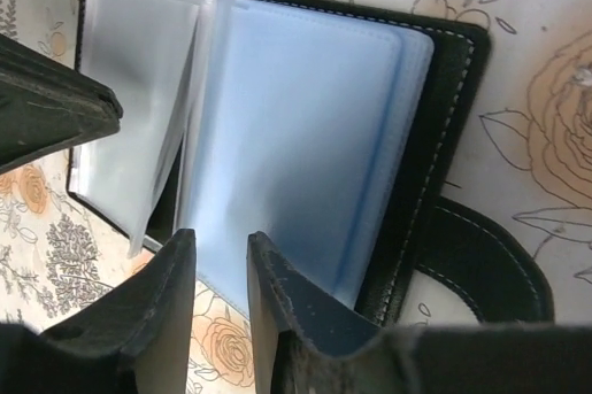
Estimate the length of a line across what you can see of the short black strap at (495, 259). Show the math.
Actual size: about 2.0 cm
Opposite edges: (463, 299), (513, 238)
Size in the image = sqrt((513 - 463)^2 + (299 - 238)^2) = 79 px
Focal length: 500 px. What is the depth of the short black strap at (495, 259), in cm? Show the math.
Depth = focal length * actual size / size in the image = 500 * 2.0 / 79 = 12.7 cm
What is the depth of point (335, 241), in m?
0.14
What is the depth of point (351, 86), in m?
0.13
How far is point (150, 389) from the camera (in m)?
0.07
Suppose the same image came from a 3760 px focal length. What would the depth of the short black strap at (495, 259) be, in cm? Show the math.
Depth = focal length * actual size / size in the image = 3760 * 2.0 / 79 = 95.2 cm
